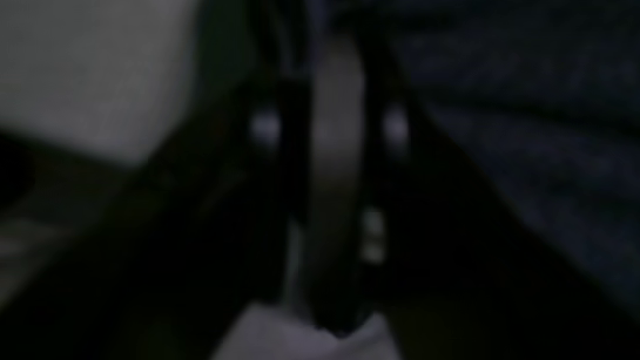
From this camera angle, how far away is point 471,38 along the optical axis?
0.428ft

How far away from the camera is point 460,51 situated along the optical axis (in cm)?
13.1

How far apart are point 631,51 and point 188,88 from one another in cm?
9.6

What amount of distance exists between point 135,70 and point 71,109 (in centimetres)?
1.6

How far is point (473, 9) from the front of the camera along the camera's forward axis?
129 mm

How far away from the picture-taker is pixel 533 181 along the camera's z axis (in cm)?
14.1

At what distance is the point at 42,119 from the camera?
0.132 meters

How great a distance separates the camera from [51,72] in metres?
0.128

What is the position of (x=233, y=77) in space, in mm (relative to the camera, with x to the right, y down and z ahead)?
(-18, -22, 133)

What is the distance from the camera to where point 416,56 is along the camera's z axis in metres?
0.129

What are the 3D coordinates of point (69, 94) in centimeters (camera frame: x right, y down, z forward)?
(-5.2, -1.8, 13.0)

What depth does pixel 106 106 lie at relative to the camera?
0.433 feet

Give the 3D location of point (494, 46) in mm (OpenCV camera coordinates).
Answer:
(36, -28, 132)

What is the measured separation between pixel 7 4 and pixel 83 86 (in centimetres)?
2.1

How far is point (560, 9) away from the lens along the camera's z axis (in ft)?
0.435
